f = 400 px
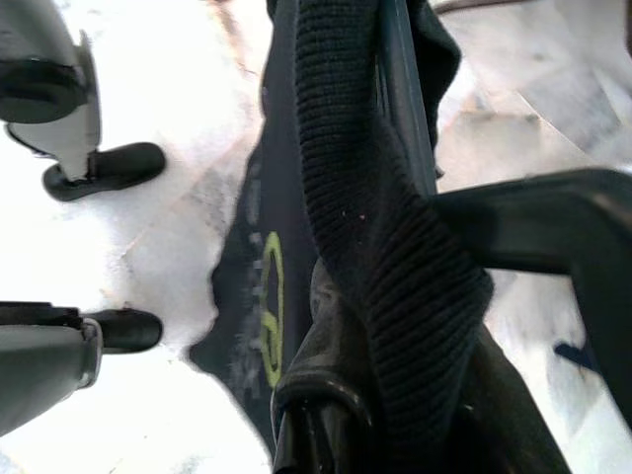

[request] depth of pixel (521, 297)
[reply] Approximately 848mm.
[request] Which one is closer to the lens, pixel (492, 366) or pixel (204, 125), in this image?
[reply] Pixel (492, 366).
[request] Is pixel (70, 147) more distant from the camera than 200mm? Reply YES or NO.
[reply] YES.
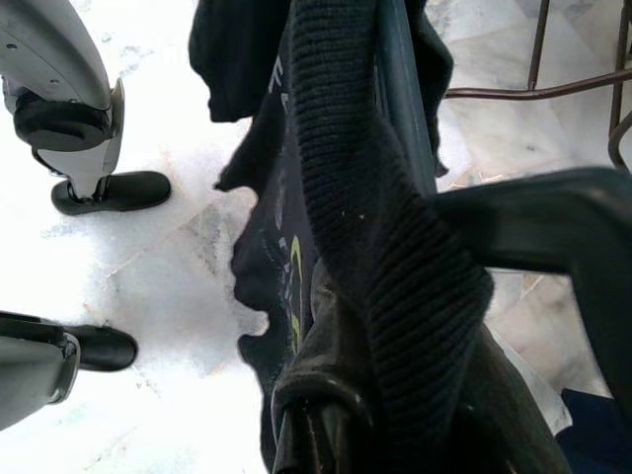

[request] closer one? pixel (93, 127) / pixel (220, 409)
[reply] Pixel (93, 127).
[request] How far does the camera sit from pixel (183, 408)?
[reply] Approximately 671mm.
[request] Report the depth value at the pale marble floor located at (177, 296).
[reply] Approximately 694mm.
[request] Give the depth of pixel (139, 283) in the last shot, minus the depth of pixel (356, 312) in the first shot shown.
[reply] 614mm.
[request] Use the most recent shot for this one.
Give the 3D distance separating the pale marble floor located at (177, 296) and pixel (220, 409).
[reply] Approximately 206mm.
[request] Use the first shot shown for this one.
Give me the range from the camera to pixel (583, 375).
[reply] Approximately 873mm.
